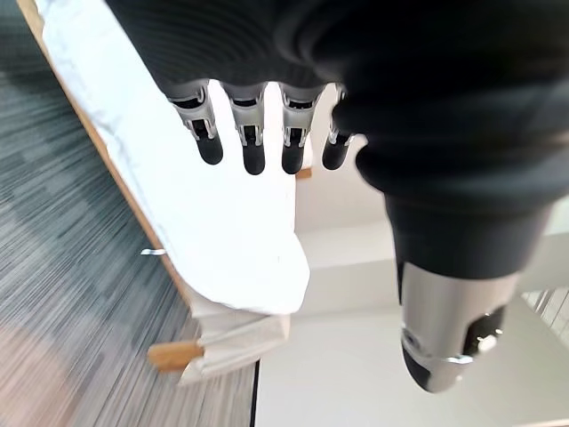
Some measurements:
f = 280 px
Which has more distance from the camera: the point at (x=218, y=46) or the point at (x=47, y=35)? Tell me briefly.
Probably the point at (x=47, y=35).
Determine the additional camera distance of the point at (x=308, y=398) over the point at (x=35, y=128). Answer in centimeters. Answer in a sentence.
It's 135.9 cm farther away.
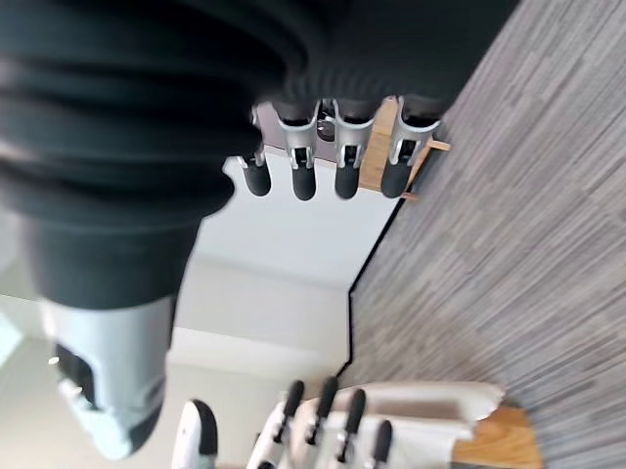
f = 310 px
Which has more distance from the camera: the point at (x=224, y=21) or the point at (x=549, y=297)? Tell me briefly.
Probably the point at (x=549, y=297).
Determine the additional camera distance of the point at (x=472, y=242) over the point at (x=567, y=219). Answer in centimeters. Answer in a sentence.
It's 27.2 cm farther away.
